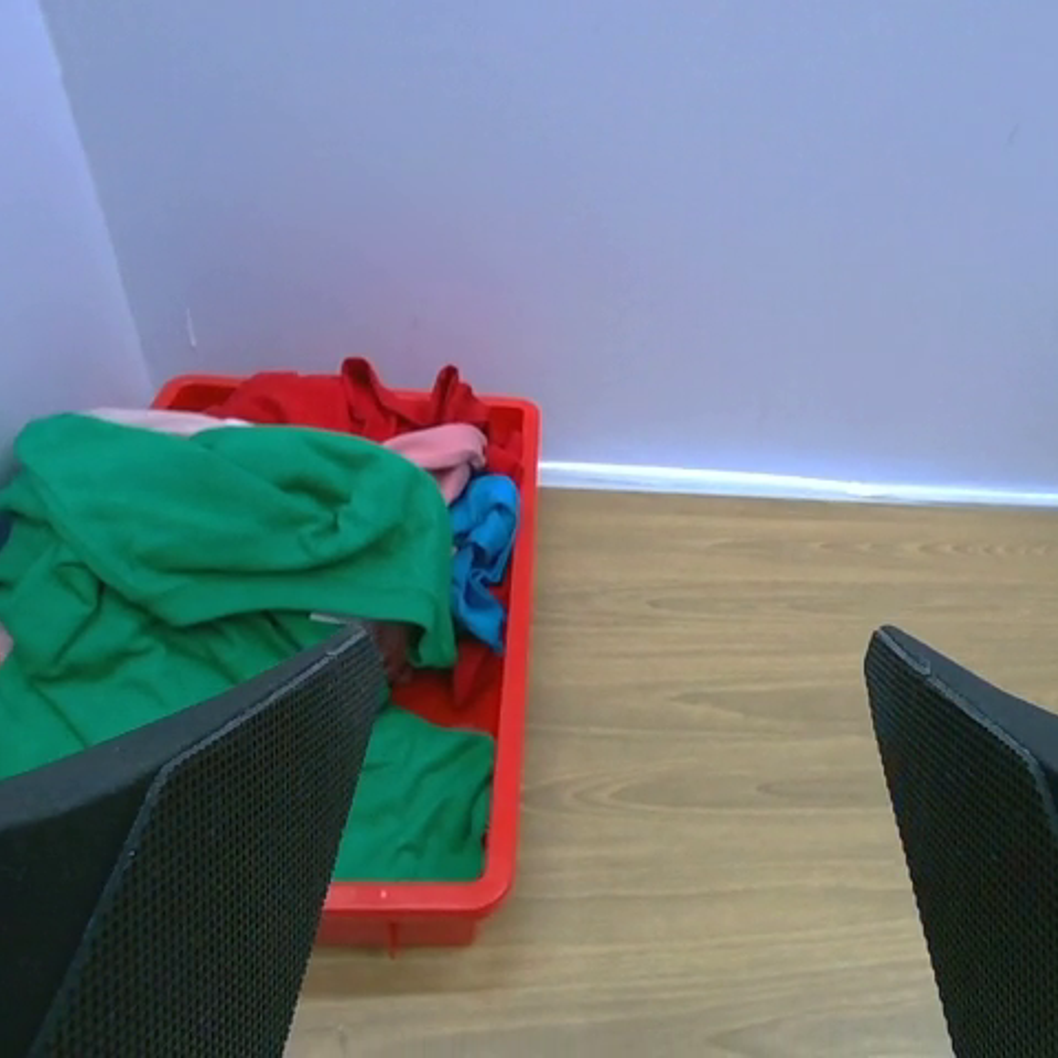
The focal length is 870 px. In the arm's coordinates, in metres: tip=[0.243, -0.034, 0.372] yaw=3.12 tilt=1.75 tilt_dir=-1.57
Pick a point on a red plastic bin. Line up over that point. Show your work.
Red plastic bin: pixel (391, 915)
Spot straight below the gripper: below the image
Offset right in the image: about -0.078 m
Offset up in the image: about 0.095 m
Image right, in the arm's axes = (cos(yaw), sin(yaw)) = (cos(3.12), sin(3.12)) = (-1.000, 0.022)
Image up, in the arm's axes = (-sin(yaw), cos(yaw)) = (-0.022, -1.000)
Move = offset right * image right + offset up * image up = -0.078 * (-1.000, 0.022) + 0.095 * (-0.022, -1.000) = (0.076, -0.097) m
Target = tip + move = (0.243, -0.034) + (0.076, -0.097) = (0.319, -0.131) m
Distance to move = sqrt(0.076^2 + (-0.097)^2) = 0.123 m
Lined up before moving (within 0.02 m)? 0.123 >= 0.02, so no
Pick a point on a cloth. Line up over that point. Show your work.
Cloth: pixel (483, 512)
Spot straight below the gripper: below the image
Offset right in the image: about -0.073 m
Offset up in the image: about 0.358 m
Image right, in the arm's axes = (cos(yaw), sin(yaw)) = (cos(3.12), sin(3.12)) = (-1.000, 0.022)
Image up, in the arm's axes = (-sin(yaw), cos(yaw)) = (-0.022, -1.000)
Move = offset right * image right + offset up * image up = -0.073 * (-1.000, 0.022) + 0.358 * (-0.022, -1.000) = (0.065, -0.360) m
Target = tip + move = (0.243, -0.034) + (0.065, -0.360) = (0.308, -0.394) m
Distance to move = sqrt(0.065^2 + (-0.360)^2) = 0.366 m
Lined up before moving (within 0.02 m)? 0.366 >= 0.02, so no
